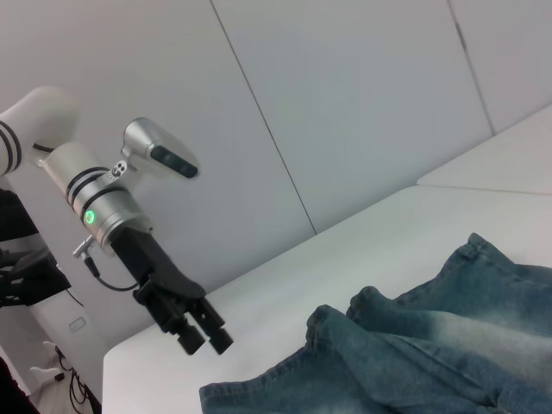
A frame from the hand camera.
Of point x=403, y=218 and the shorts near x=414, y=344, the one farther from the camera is point x=403, y=218.
